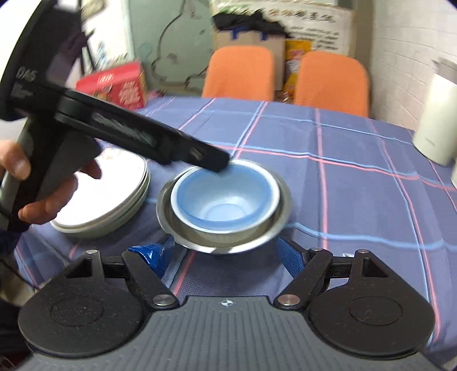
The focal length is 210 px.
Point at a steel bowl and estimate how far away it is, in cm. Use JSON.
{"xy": [225, 245], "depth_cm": 18.2}
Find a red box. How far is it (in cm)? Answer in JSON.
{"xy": [114, 86], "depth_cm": 53.9}
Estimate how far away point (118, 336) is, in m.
0.037
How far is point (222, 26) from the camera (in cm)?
105.2
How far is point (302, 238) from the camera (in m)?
0.227
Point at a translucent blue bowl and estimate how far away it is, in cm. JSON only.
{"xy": [225, 197], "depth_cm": 26.8}
